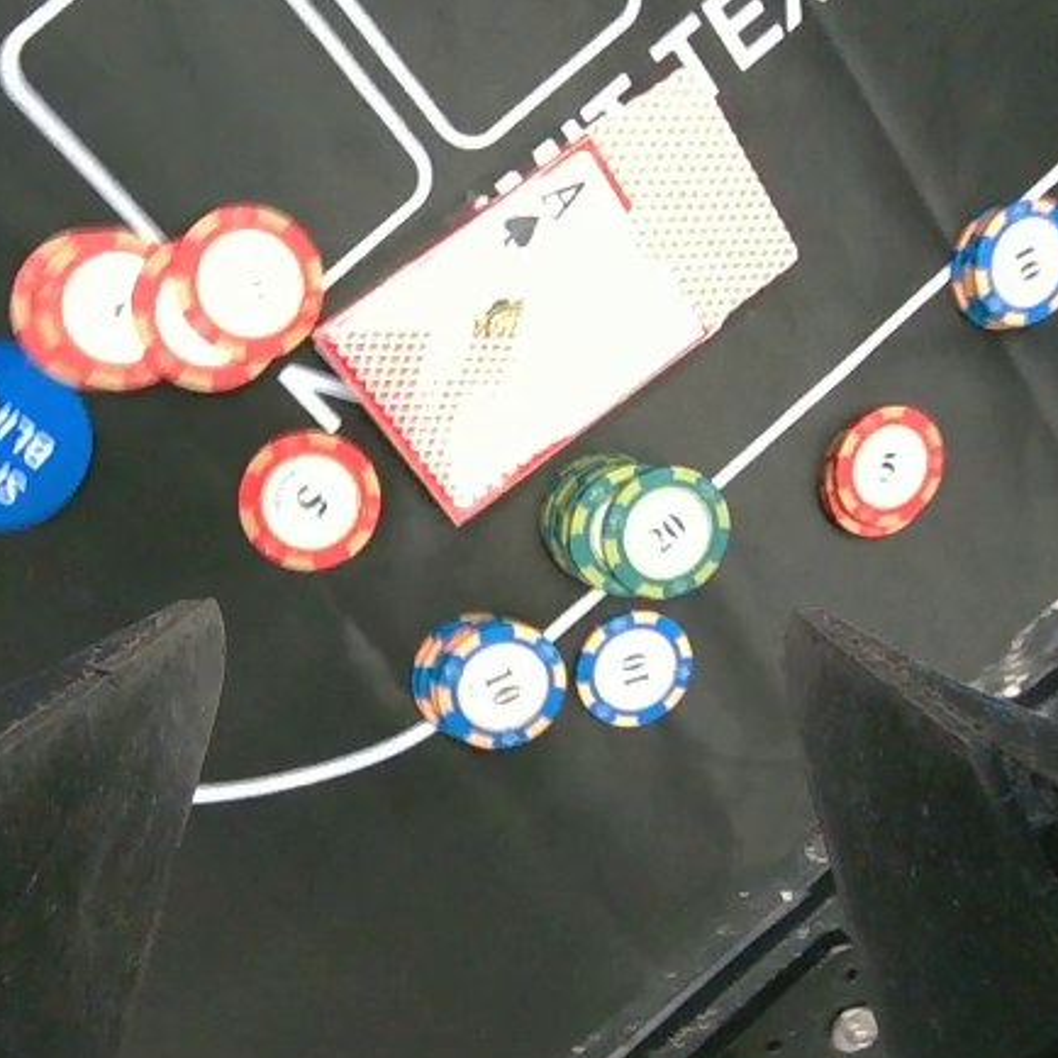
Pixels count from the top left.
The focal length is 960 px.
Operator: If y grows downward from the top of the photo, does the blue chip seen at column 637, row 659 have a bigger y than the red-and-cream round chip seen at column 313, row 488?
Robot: yes
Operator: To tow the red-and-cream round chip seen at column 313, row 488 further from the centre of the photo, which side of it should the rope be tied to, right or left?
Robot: left
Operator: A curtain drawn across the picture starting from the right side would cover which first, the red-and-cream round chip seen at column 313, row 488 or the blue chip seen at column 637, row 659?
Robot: the blue chip
